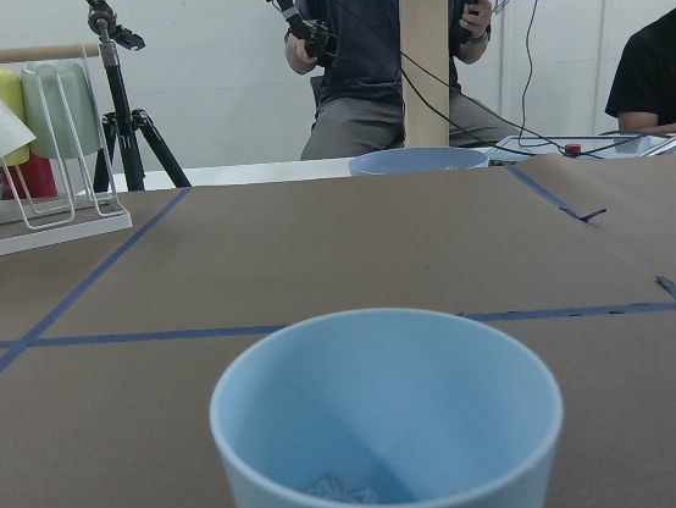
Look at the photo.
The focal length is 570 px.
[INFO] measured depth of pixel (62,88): 54 cm
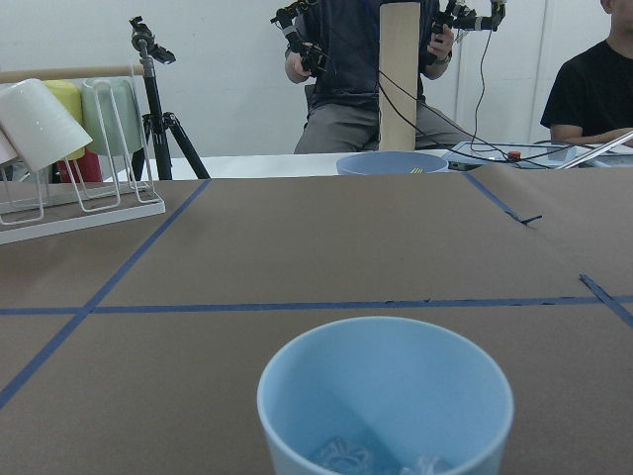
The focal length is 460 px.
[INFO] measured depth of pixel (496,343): 30 cm
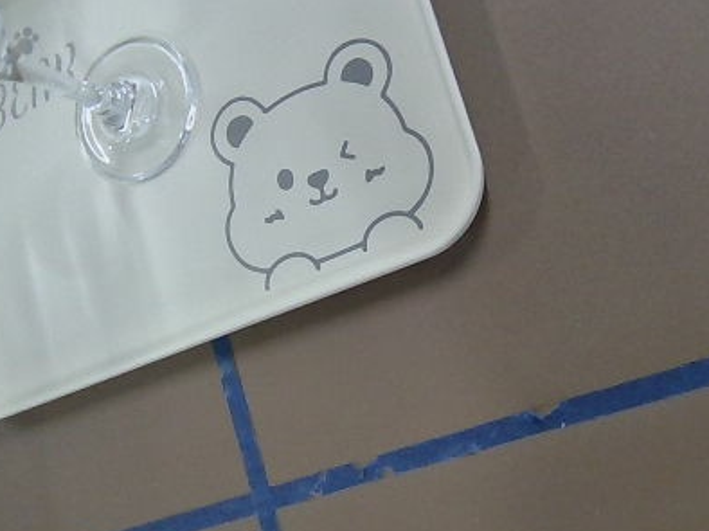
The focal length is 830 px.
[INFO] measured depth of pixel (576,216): 32 cm
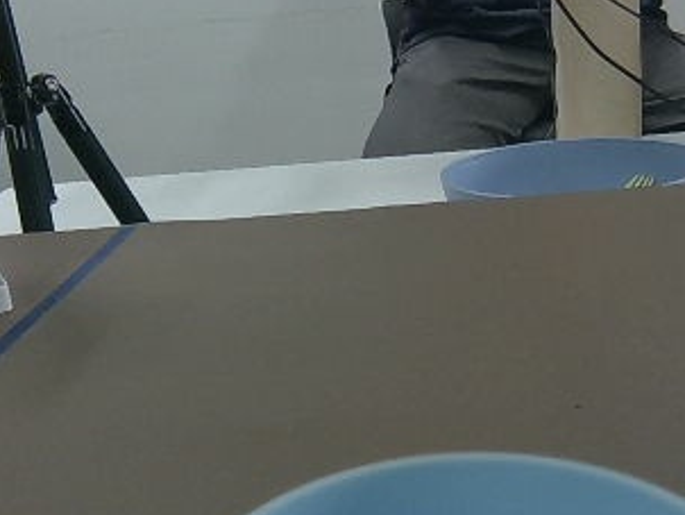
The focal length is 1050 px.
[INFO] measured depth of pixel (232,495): 34 cm
